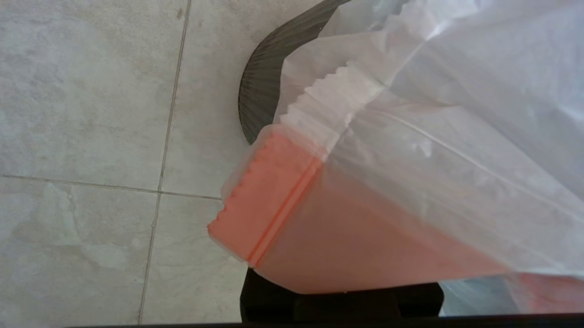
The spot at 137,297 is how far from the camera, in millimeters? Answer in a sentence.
The distance between the lens and the spot at 137,297 is 374 mm.
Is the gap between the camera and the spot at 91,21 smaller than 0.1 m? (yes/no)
No.
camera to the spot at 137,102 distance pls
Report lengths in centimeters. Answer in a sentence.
The spot at 137,102 has a depth from the camera of 30.9 cm.
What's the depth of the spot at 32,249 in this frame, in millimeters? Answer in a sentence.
The distance between the lens and the spot at 32,249 is 320 mm.
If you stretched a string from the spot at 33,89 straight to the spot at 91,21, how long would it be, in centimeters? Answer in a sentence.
The vector from the spot at 33,89 to the spot at 91,21 has a length of 8.5 cm.
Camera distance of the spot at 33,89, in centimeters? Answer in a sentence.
Relative to the camera, the spot at 33,89 sits at a depth of 27.8 cm.
